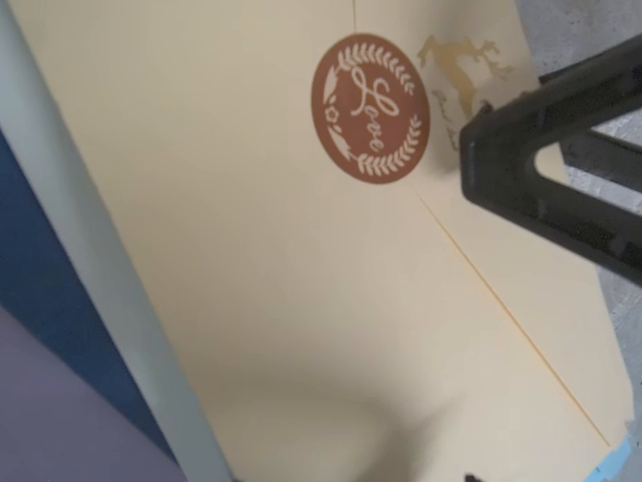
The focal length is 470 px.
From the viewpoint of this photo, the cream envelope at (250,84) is 0.093 m away.
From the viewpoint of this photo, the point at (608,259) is 0.090 m away.
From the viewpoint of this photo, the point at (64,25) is 0.083 m away.
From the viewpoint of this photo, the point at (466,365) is 0.127 m away.
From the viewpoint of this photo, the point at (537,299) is 0.136 m away.
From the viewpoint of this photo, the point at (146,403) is 0.111 m away.
